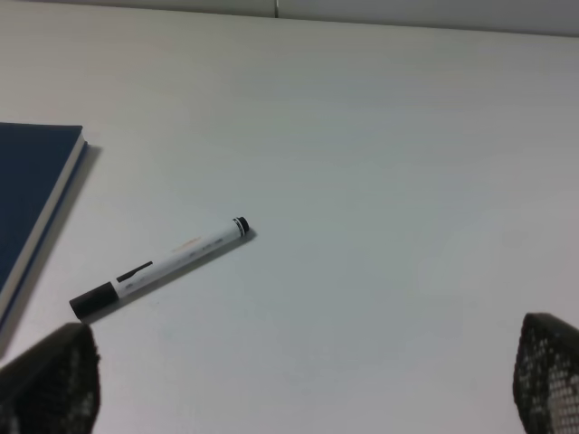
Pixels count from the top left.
Suppose the navy notebook gets flicked horizontally so it crosses the whole picture before leaving. Does it go right or left?
=> right
After spinning the image half a turn, is the navy notebook on the left-hand side?
=> no
